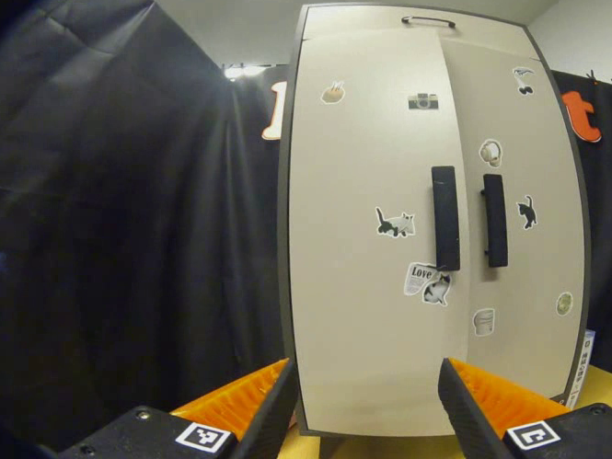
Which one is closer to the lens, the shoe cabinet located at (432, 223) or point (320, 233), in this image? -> The shoe cabinet located at (432, 223)
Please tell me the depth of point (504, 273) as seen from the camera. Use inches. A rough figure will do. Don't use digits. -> Fourteen inches
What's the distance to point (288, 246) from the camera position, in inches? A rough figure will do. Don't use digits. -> Sixteen inches
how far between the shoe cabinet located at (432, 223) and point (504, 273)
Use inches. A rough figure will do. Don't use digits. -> Seven inches
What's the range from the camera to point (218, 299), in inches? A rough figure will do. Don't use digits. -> Thirty-eight inches
